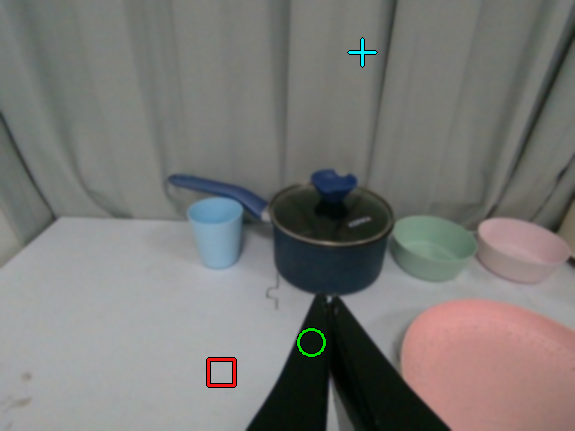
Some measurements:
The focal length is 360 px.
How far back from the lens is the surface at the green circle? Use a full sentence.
The photo places the surface at the green circle at a depth of 78 millimeters.
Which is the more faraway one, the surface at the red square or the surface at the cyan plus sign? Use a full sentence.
Of the pair the surface at the red square and the surface at the cyan plus sign, the one farther out is the surface at the cyan plus sign.
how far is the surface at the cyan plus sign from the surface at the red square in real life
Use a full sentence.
Going straight from the surface at the red square to the surface at the cyan plus sign covers 412 millimeters.
